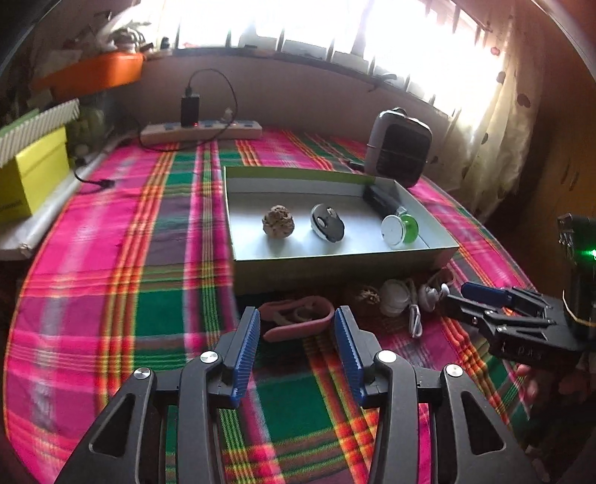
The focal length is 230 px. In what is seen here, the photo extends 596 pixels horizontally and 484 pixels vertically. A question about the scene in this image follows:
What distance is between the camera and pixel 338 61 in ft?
1.656

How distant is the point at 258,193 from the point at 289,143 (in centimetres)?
25.0

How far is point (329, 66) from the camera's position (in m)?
0.499

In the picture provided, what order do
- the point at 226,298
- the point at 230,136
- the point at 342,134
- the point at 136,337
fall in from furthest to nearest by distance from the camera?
1. the point at 342,134
2. the point at 230,136
3. the point at 226,298
4. the point at 136,337

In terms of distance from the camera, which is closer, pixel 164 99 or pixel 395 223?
pixel 395 223

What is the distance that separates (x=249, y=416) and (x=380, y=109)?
30.63 inches

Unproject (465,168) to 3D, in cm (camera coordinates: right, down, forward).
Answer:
(63.5, -28.9, 67.8)

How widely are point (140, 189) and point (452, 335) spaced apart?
1.232ft

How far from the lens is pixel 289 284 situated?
0.163 metres

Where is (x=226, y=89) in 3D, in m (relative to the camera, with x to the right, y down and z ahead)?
(-0.181, -0.393, 0.478)

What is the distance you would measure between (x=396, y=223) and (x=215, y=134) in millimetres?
374

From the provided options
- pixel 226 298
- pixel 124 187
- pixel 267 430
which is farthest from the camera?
pixel 124 187

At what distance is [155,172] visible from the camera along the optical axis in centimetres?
27.3

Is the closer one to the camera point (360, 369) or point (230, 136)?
point (360, 369)

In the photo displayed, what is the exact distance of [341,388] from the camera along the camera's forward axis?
12.1cm

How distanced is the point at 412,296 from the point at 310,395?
0.384 ft

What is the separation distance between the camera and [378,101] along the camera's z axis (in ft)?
1.931

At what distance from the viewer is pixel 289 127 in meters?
0.587

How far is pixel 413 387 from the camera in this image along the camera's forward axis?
5.7 centimetres

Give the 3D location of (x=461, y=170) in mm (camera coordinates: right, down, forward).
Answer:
(617, -279, 691)

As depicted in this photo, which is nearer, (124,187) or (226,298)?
(226,298)

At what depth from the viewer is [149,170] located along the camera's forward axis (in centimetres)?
27.4

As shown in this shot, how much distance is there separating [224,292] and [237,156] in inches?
10.55
